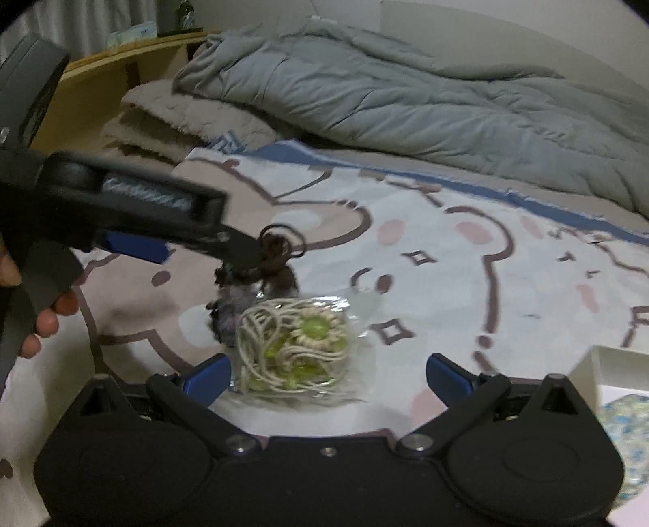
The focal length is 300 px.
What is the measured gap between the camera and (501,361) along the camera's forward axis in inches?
8.58

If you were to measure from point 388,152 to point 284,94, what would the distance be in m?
0.242

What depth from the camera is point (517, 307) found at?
25.7 centimetres

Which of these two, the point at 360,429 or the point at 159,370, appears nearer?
the point at 360,429

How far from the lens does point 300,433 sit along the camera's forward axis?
0.186 m

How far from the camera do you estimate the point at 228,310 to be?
8.02 inches

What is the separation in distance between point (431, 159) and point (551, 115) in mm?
384

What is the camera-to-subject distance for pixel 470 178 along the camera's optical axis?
48.8cm

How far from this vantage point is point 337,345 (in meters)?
0.188

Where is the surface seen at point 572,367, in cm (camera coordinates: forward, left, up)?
(20.4, -22.3, -7.9)

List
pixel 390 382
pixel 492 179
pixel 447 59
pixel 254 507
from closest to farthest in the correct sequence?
pixel 254 507 → pixel 390 382 → pixel 492 179 → pixel 447 59

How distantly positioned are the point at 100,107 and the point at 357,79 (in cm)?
82.6

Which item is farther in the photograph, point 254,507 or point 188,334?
point 188,334

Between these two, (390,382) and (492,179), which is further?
(492,179)

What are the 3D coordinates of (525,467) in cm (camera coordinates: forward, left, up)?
(4.1, -3.8, -3.6)

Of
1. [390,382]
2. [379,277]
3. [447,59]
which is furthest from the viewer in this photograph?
[447,59]

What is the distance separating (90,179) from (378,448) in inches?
4.81

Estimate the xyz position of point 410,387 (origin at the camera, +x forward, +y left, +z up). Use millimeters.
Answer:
(207, -58, -77)

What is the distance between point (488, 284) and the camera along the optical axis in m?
0.280

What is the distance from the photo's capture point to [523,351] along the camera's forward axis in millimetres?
223

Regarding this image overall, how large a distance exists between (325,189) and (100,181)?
351 millimetres

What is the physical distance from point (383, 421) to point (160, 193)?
18.7 centimetres

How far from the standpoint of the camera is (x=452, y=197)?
1.278 ft
